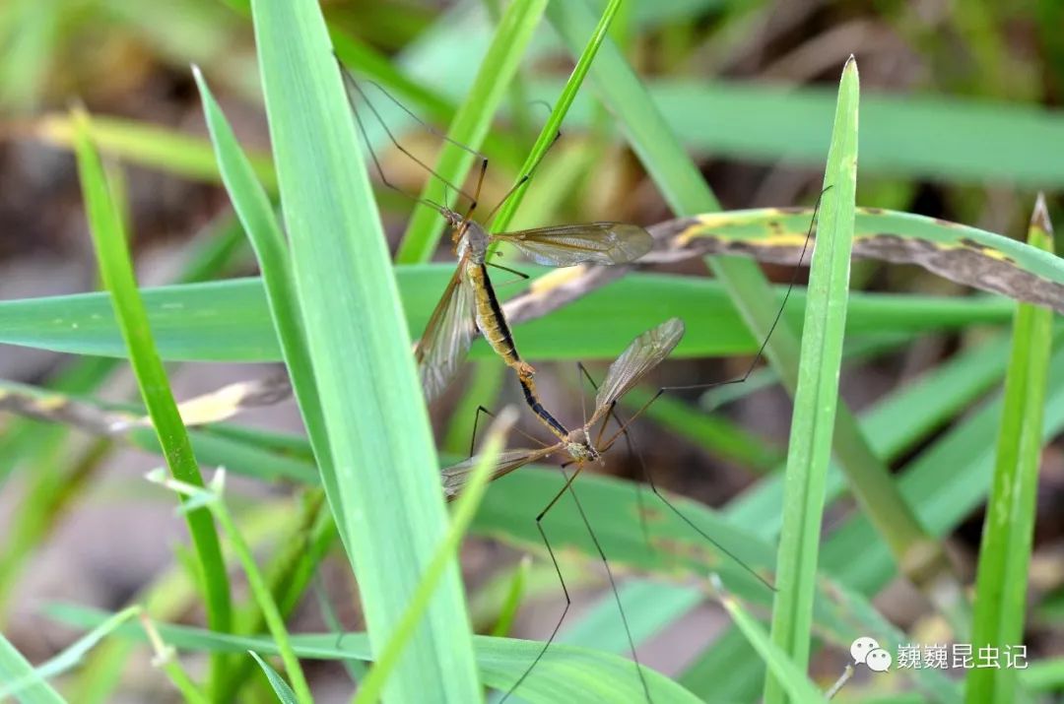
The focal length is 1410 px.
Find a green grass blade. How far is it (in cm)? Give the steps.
Position in the image: (151, 371)
Endpoints: (75, 116), (220, 673)
Size in the image = sqrt((220 - 75)**2 + (673 - 116)**2) = 576 px
True size ~ 5.0 cm
Distance from the camera = focal length * true size / size in the image = 1410 * 5.0 / 576 = 12.2 cm
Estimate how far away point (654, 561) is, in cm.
15.8
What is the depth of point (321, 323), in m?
0.109
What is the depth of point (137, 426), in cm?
14.2
